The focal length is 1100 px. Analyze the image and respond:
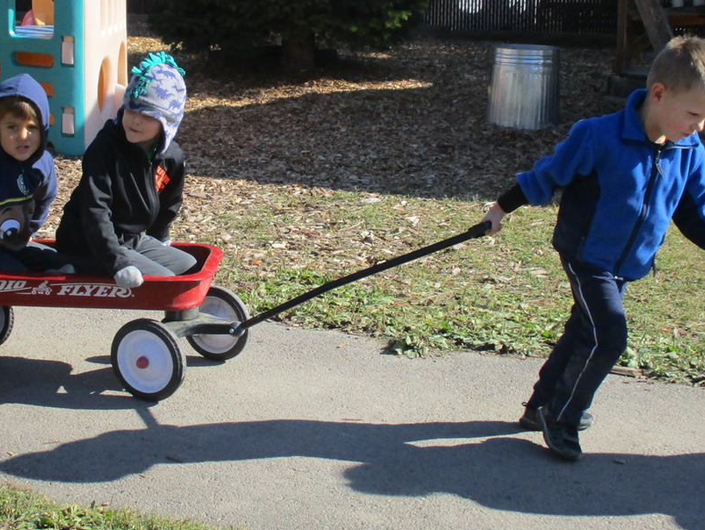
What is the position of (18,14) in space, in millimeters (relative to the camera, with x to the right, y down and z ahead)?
(-5486, -4111, 17538)

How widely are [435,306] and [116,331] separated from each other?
5.32 ft

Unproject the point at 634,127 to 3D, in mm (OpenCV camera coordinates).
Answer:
(951, -469, 3827)

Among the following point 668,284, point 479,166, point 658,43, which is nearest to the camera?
point 668,284

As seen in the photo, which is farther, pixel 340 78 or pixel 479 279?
pixel 340 78

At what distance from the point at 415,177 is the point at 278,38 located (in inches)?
227

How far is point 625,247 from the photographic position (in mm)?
3912

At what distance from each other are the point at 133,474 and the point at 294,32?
28.0 feet

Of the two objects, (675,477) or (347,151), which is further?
(347,151)

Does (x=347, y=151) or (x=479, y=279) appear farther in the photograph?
(x=347, y=151)

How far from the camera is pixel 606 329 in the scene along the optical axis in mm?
3922

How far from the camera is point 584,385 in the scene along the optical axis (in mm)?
3993

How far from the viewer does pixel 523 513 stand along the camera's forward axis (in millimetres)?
3730

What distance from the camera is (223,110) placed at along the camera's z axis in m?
10.9

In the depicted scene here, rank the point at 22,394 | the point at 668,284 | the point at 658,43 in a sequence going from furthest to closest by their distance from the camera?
1. the point at 658,43
2. the point at 668,284
3. the point at 22,394

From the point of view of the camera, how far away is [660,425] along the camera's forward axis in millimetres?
4440

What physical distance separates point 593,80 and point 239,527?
411 inches

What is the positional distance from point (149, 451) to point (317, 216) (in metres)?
3.57

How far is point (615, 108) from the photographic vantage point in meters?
11.3

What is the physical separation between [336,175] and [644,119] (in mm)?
4925

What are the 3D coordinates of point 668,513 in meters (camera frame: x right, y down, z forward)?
(1.02, 0.81, 3.78)

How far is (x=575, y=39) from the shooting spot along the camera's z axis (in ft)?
54.9

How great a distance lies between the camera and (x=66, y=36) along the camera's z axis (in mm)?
8621
